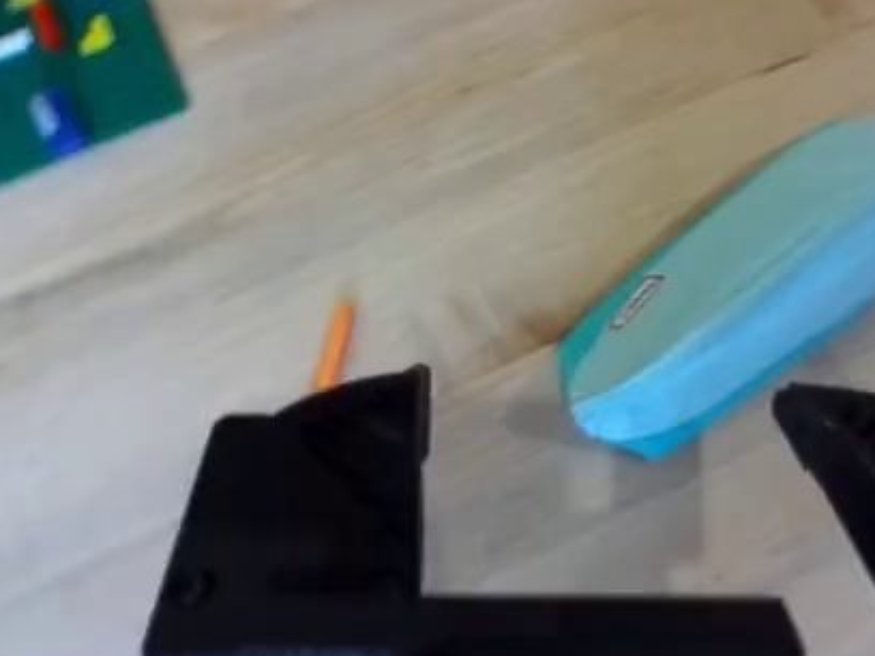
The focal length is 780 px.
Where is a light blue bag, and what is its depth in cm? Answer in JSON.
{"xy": [816, 236], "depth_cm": 32.5}
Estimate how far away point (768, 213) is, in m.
0.351
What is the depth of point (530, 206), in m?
0.419
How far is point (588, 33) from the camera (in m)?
0.436
